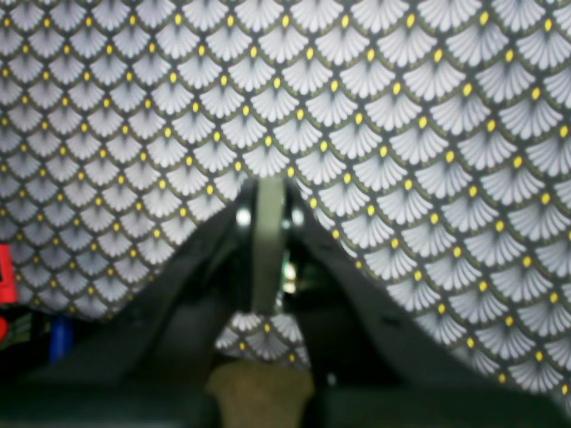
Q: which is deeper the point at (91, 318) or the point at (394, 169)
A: point at (91, 318)
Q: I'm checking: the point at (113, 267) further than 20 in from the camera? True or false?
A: false
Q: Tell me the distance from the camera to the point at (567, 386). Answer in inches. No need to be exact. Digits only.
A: 9
